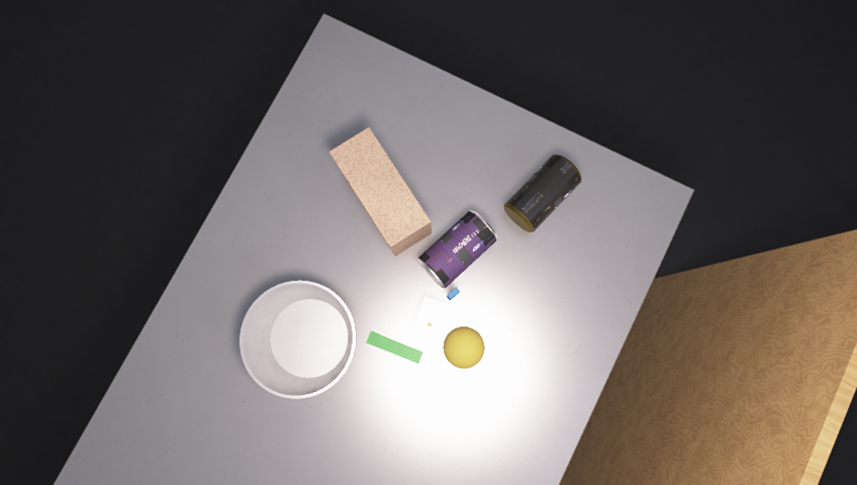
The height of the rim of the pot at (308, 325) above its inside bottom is 8.0 cm.
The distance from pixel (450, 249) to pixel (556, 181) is 20.0 cm.
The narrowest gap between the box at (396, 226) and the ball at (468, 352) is 15.3 cm.
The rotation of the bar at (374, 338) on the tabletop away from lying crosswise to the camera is 22°.
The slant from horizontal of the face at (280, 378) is 71°.
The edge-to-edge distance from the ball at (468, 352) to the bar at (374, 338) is 3.7 cm.
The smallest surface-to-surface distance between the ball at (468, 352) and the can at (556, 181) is 18.2 cm.
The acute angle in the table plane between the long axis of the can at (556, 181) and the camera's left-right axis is 46°.
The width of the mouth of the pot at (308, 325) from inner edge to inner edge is 16.7 cm.
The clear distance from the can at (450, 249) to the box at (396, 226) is 1.9 cm.
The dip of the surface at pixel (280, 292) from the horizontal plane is 80°.
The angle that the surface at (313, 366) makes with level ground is 0°.
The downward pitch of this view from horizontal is 81°.
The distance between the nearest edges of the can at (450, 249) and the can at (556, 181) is 4.2 cm.
